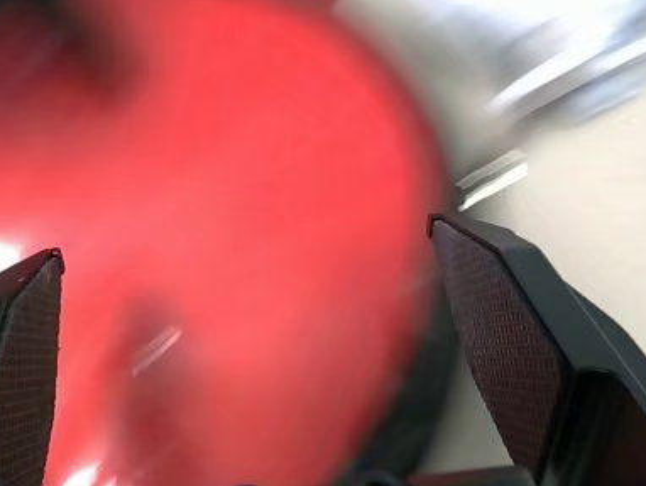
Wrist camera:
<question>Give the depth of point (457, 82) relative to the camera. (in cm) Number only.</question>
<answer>19.3</answer>
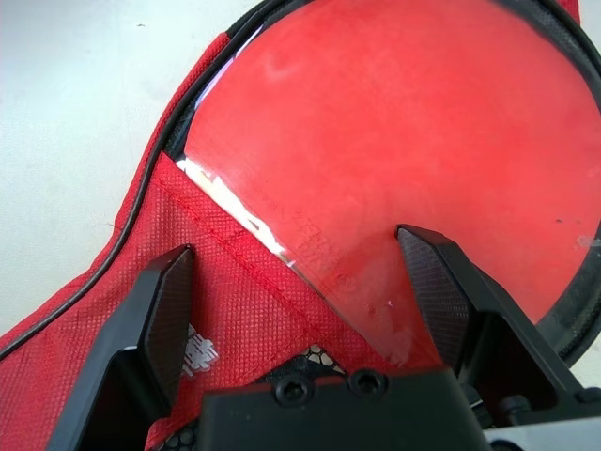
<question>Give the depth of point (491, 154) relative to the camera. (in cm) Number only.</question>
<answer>12.8</answer>
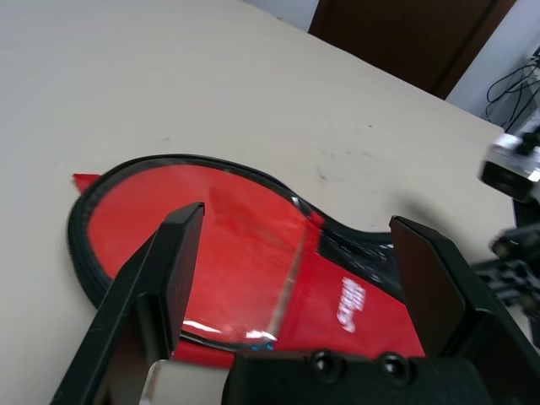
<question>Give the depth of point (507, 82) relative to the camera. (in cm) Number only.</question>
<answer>163.3</answer>
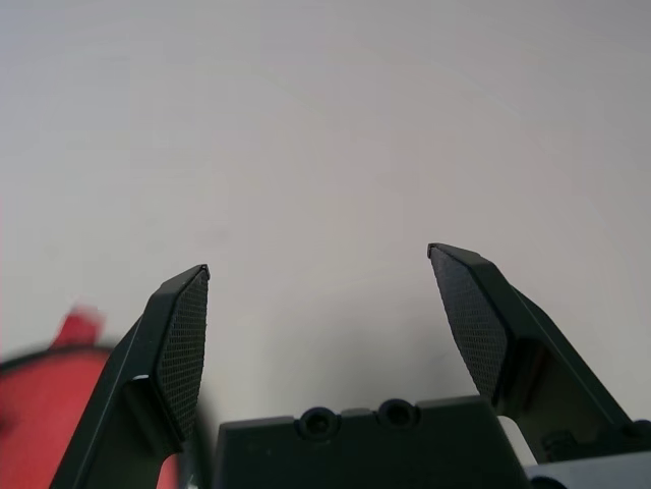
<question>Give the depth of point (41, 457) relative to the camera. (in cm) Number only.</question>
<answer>20.8</answer>
